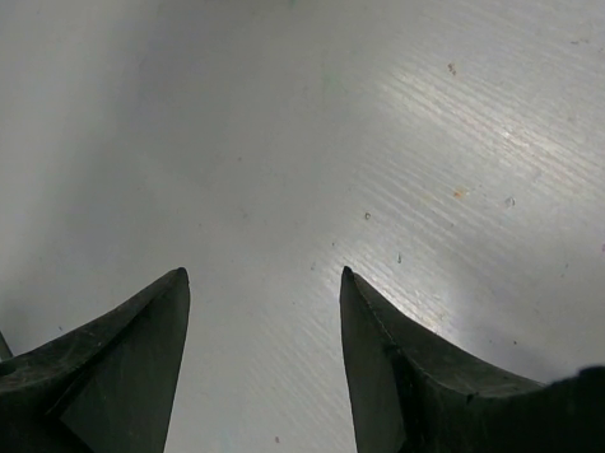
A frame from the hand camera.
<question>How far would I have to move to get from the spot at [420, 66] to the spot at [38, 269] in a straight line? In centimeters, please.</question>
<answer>about 34.0cm</answer>
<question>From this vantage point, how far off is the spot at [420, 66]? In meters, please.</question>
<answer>about 0.231m</answer>
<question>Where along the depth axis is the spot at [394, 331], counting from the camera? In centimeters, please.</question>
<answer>about 9.7cm</answer>
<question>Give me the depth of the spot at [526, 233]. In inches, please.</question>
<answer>about 8.0in</answer>
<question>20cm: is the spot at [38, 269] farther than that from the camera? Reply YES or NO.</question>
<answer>YES</answer>
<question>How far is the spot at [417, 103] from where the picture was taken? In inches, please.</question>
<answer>about 9.1in</answer>
